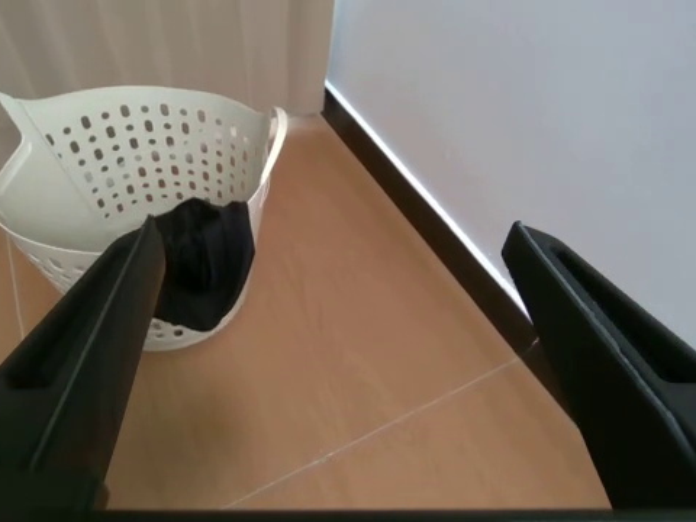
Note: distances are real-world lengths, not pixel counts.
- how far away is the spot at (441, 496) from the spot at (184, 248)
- Roughly 54.8 cm.
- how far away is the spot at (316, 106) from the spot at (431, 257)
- Roughly 52.7 cm.
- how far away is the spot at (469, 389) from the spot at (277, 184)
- Roughly 62.3 cm.
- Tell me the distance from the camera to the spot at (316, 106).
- Close to 124.9 cm.
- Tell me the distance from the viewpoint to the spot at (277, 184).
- About 112.0 cm.
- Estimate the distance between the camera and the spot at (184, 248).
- The spot at (184, 248) sits about 56.8 cm away.
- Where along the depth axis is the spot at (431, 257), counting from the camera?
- Roughly 104.4 cm.
